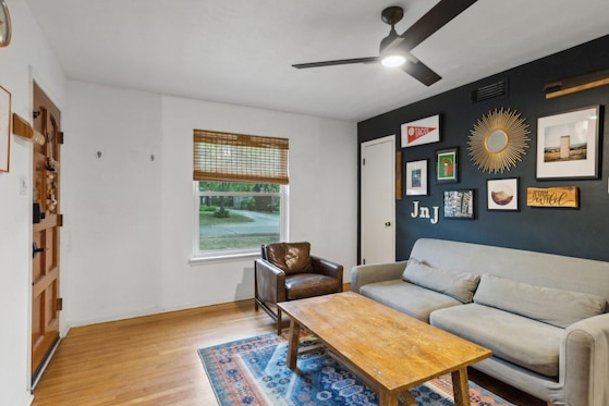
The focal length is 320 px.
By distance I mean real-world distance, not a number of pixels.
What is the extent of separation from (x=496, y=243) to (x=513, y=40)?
175 cm

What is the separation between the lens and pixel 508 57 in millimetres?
2591

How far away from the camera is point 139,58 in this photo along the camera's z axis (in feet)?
9.08

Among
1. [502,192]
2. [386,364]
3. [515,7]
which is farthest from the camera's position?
[502,192]

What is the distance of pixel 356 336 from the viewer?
1910 mm

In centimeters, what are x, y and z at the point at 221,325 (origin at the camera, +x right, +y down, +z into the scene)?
(-82, 124, 330)

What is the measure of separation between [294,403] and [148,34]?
2692 millimetres

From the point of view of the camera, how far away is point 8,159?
1770 mm

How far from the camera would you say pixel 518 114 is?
9.07 ft

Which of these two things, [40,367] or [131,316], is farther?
[131,316]

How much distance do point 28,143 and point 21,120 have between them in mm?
286

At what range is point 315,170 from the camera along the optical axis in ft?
15.0

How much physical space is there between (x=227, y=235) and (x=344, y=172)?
1928 mm

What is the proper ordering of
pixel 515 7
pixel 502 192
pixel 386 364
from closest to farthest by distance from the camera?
pixel 386 364, pixel 515 7, pixel 502 192

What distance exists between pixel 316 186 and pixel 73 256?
2.87m

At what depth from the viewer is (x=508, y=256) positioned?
2675mm

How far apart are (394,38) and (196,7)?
4.01 feet

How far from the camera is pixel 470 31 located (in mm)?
2199

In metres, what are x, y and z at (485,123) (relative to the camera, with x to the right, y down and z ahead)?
(1.77, -0.77, 3.05)

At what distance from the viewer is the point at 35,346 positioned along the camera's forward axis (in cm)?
239

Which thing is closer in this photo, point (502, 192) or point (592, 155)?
point (592, 155)

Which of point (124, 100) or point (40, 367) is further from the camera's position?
point (124, 100)

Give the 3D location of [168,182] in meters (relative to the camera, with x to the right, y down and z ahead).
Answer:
(-1.53, -0.23, 3.73)
